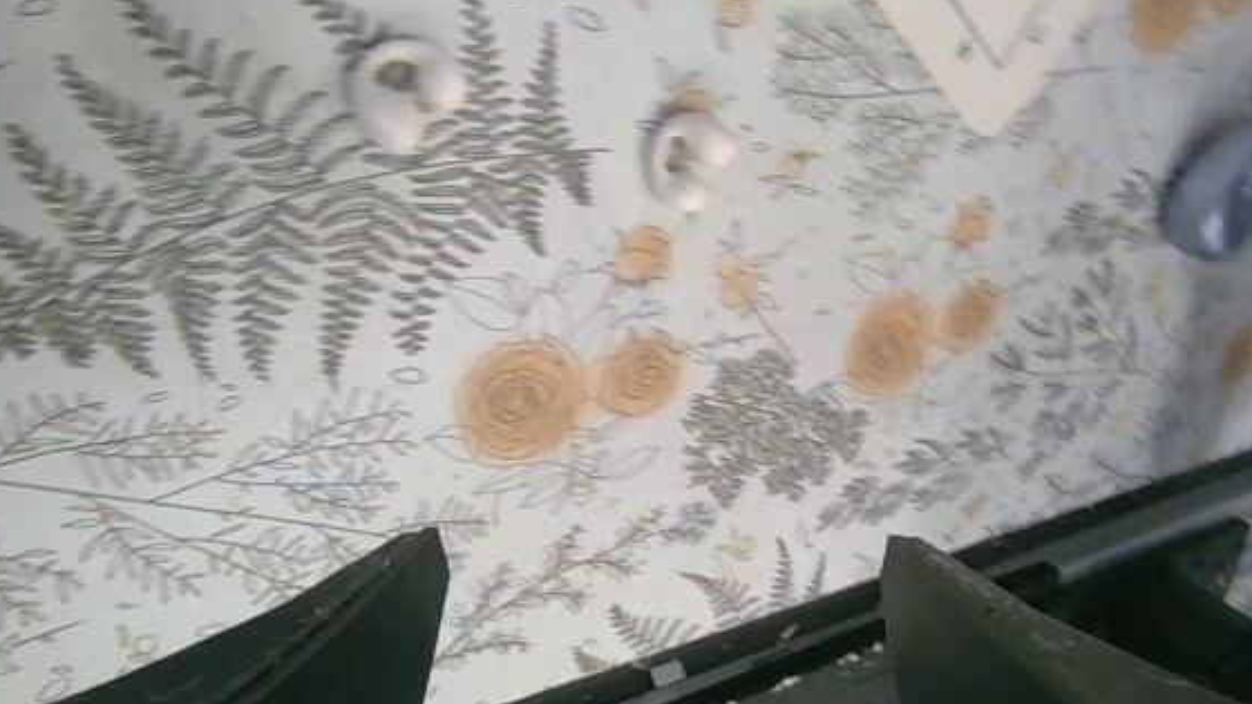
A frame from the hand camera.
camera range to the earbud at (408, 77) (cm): 22.9
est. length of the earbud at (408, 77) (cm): 2.7
